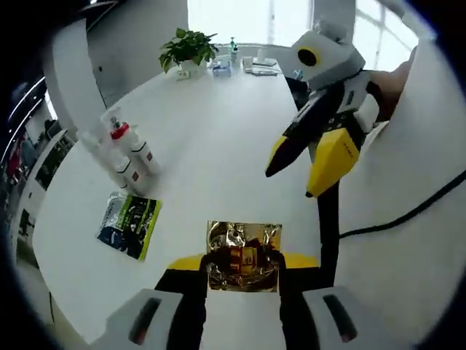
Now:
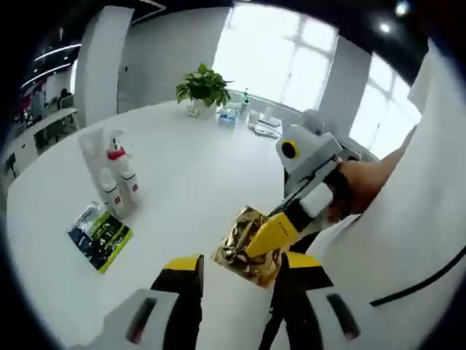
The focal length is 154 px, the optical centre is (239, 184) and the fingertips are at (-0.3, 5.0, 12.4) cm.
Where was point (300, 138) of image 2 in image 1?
[319, 44]
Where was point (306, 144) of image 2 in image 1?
[327, 51]
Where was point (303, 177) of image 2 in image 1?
[324, 86]
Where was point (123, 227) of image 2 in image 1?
[149, 201]
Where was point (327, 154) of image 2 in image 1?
[356, 64]
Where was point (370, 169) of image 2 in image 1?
[389, 77]
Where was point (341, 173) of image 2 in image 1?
[373, 82]
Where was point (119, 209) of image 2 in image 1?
[139, 186]
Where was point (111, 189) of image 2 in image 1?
[124, 167]
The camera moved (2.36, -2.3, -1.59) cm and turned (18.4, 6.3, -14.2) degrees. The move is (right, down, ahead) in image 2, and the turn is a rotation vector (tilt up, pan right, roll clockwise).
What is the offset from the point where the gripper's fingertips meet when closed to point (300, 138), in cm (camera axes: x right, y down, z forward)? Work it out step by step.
Match in image 1: (319, 44)
Lens distortion: too large to triangulate
Depth by eye ≈ 16.8 cm
Right of the camera ≈ 7.2 cm
Down from the camera ≈ -5.5 cm
From the fingertips = (right, down, depth) − fingertips = (7.2, -5.5, 16.8) − (-0.3, 5.0, 12.4) = (7.5, -10.5, 4.4) cm
Is that point where the fingertips would close? no
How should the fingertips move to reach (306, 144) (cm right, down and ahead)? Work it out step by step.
Match in image 1: (327, 51)
Lens distortion: too large to triangulate
Depth by eye ≈ 16.3 cm
Right of the camera ≈ 7.7 cm
Down from the camera ≈ -4.7 cm
From the fingertips = (right, down, depth) − fingertips = (7.7, -4.7, 16.3) − (-0.3, 5.0, 12.4) = (8.0, -9.7, 3.9) cm
Is that point where the fingertips would close? no
